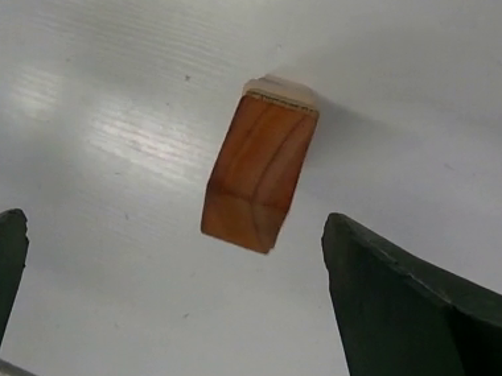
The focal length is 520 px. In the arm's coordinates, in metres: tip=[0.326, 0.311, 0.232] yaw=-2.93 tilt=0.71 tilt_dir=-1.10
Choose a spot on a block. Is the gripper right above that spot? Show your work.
Block: pixel (255, 174)
Going straight down, the gripper lands at: (214, 175)
Offset right in the image ≈ 0.017 m
Offset up in the image ≈ 0.002 m
Image right, in the arm's axes = (cos(yaw), sin(yaw)) = (cos(-2.93), sin(-2.93)) = (-0.978, -0.210)
Image up, in the arm's axes = (-sin(yaw), cos(yaw)) = (0.210, -0.978)
Move = offset right × image right + offset up × image up = 0.017 × (-0.978, -0.210) + 0.002 × (0.210, -0.978) = (-0.016, -0.006) m
Goal = tip + move = (0.326, 0.311) + (-0.016, -0.006) = (0.310, 0.305) m
Length of the move = √((-0.016)² + (-0.006)²) = 0.017 m
Lined up (within 0.02 m)? 0.017 < 0.02, so yes
